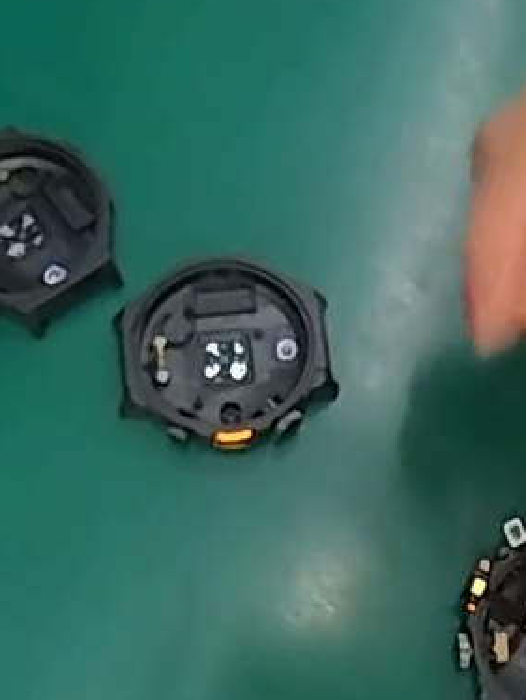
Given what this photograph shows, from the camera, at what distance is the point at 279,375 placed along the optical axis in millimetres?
271

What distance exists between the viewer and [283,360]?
27.3 cm

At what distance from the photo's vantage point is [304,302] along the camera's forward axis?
0.894ft

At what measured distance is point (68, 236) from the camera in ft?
0.940

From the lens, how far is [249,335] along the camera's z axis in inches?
10.87

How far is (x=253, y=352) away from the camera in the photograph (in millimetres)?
274
